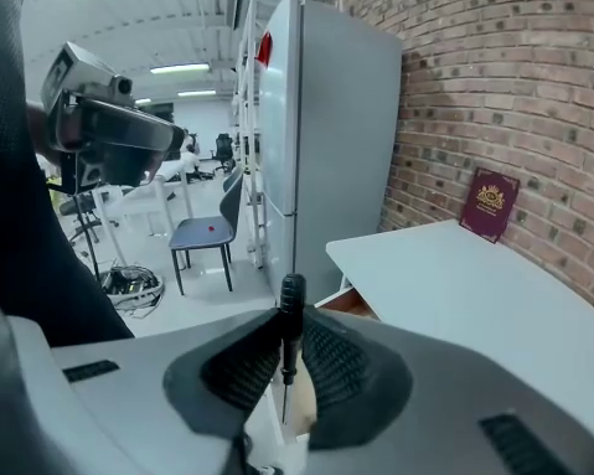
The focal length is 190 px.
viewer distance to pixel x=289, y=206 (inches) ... 28.4
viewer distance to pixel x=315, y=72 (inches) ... 19.4
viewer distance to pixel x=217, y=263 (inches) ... 58.0
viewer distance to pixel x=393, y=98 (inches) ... 24.9
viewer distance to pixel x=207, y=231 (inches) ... 43.3
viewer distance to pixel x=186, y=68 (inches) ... 93.9
